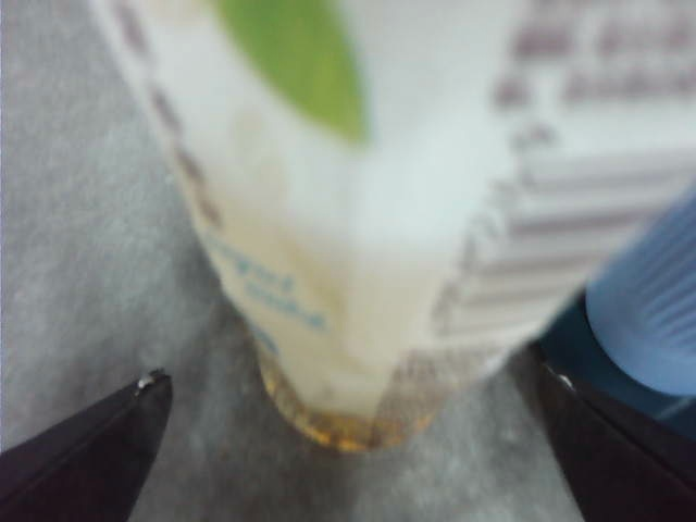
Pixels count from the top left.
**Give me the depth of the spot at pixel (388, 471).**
15.7 cm.

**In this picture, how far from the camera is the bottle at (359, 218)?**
It's about 5.4 cm away.

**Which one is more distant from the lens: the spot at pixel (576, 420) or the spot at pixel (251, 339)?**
The spot at pixel (251, 339) is further.

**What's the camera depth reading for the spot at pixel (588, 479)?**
10.0 cm, roughly.

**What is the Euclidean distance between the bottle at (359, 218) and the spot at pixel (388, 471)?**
approx 12.6 cm

